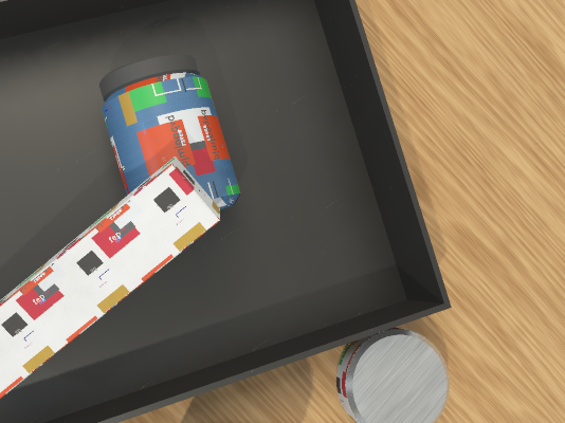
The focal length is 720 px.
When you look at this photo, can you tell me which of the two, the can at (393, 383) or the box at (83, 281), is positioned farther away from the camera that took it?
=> The can.
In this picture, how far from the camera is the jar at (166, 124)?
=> Roughly 491 mm from the viewpoint.
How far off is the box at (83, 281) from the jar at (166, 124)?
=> I get 121 mm.
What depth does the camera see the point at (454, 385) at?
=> Looks like 608 mm.
